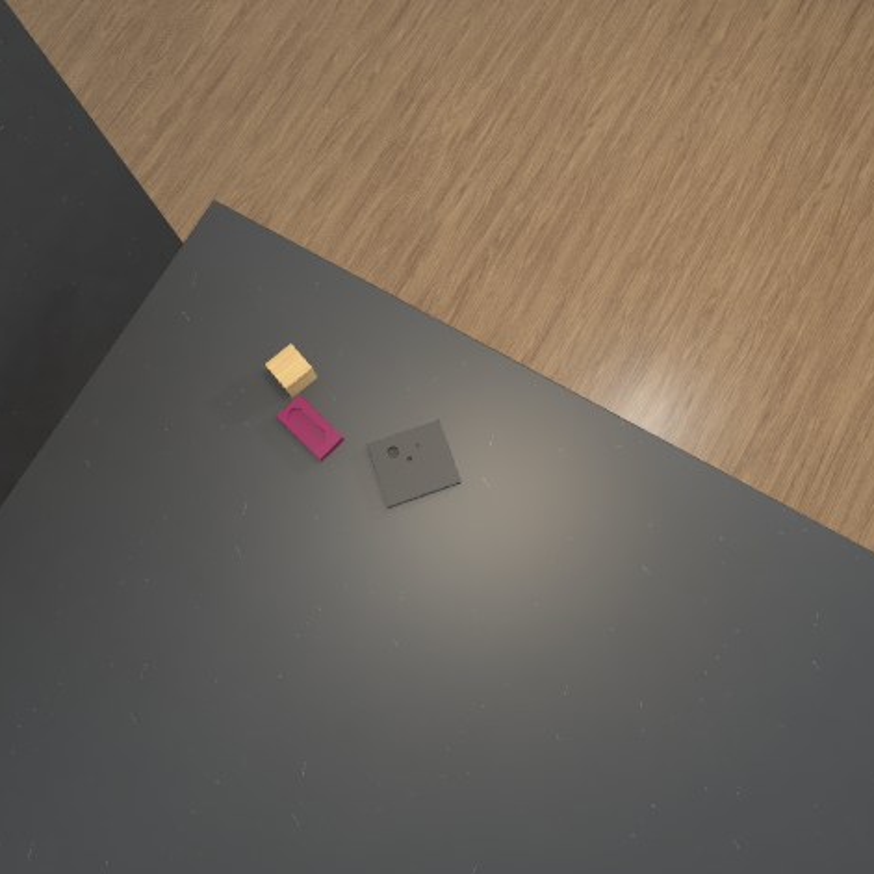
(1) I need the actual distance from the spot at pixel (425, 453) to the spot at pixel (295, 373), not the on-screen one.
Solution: around 15 cm
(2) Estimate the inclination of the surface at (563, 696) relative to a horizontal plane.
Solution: around 0°
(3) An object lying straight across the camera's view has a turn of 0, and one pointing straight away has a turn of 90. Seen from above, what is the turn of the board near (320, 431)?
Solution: around 45°
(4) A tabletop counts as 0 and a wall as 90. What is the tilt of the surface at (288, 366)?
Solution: around 0°
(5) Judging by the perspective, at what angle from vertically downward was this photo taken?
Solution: around 13°
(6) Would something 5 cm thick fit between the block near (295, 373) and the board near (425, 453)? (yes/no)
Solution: yes
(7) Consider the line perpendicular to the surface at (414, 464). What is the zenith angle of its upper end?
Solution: around 2°
